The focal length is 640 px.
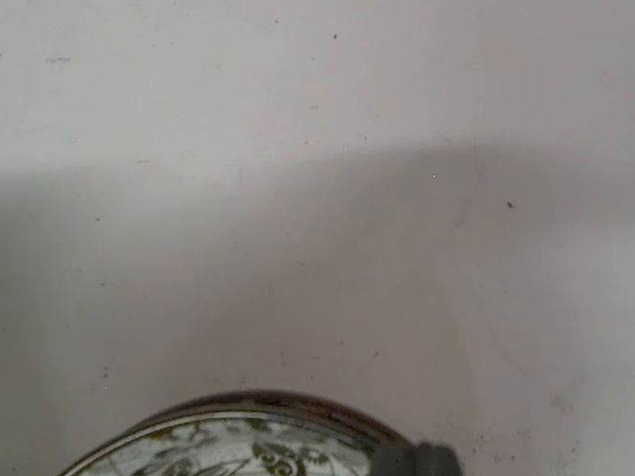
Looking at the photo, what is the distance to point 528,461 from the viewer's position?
0.615ft

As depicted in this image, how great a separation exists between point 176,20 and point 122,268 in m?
0.076

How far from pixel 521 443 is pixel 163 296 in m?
0.115

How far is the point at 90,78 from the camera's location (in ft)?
0.710

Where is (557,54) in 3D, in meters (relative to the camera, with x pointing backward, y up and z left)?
(-0.183, 0.053, -0.075)

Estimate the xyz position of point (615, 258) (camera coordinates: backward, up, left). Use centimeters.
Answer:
(-18.1, -0.5, -8.8)

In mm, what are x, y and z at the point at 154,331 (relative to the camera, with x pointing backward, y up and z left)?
(-212, -25, 48)

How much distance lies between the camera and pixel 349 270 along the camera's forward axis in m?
0.198

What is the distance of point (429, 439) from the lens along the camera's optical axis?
7.63 inches

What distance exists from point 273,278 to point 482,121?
78 millimetres

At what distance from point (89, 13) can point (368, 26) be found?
95 mm

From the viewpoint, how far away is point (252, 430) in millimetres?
150

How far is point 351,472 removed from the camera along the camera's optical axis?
0.160m

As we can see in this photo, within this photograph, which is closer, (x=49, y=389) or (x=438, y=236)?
(x=438, y=236)

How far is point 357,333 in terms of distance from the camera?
19.8 centimetres

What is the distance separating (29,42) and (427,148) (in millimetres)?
138

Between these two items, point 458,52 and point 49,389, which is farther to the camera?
point 49,389

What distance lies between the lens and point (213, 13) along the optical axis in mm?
207

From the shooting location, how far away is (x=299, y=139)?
0.201 metres

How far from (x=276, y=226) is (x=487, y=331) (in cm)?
7.0
